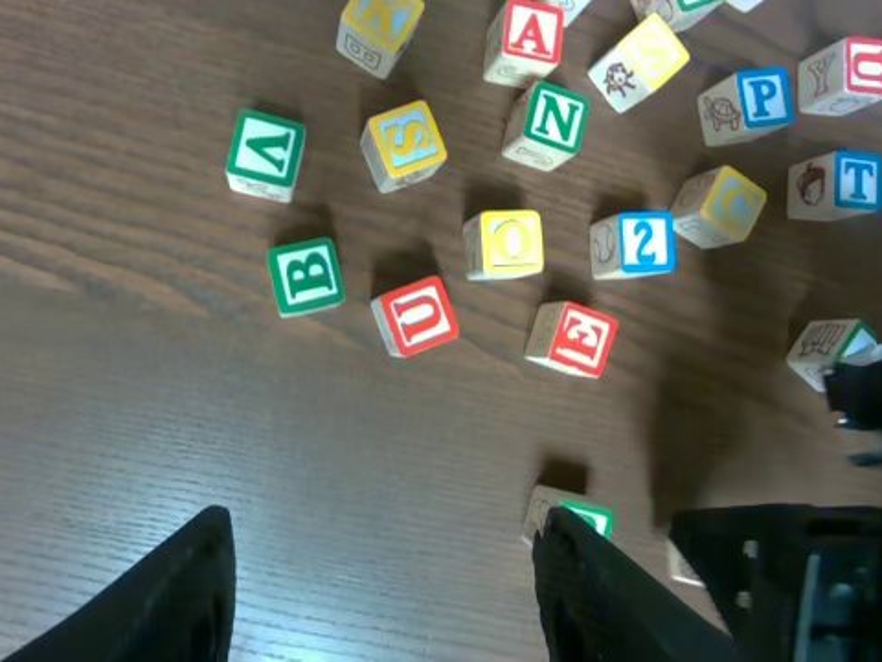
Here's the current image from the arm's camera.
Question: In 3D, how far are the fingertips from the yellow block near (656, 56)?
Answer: 29.8 cm

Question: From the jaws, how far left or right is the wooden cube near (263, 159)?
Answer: 5.2 cm left

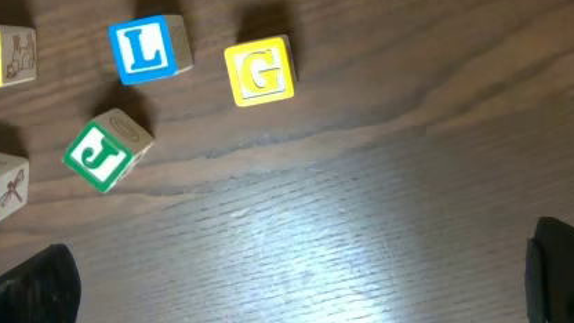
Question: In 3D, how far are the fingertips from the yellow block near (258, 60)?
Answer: 13.7 cm

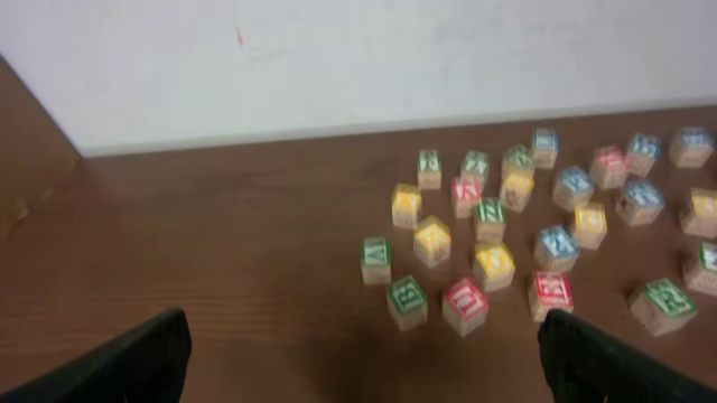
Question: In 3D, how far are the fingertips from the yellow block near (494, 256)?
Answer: 30.2 cm

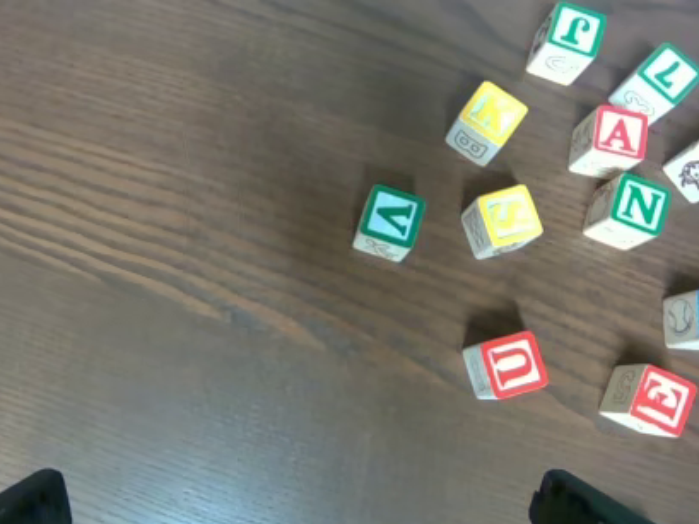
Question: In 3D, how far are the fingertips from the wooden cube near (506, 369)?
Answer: 22.4 cm

